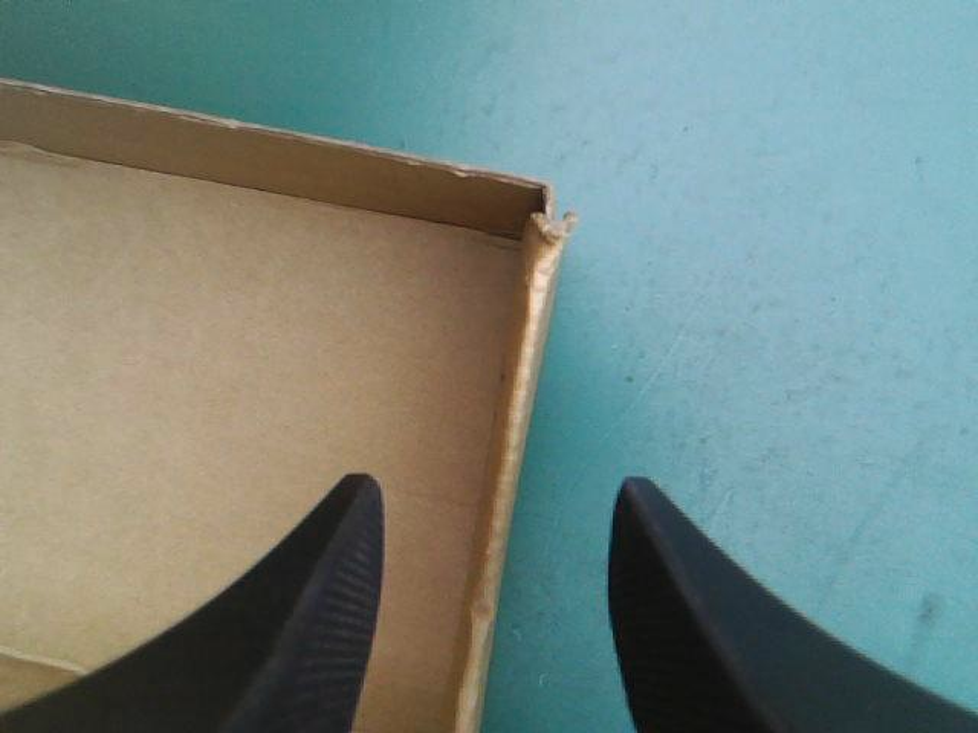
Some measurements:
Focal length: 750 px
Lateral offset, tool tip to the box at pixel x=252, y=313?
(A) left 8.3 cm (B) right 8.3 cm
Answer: A
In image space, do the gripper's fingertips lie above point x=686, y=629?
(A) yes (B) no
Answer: A
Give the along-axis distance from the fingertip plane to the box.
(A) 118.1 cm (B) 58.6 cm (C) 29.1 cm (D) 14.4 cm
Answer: D
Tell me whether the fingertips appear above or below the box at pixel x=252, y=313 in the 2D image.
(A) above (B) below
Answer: B
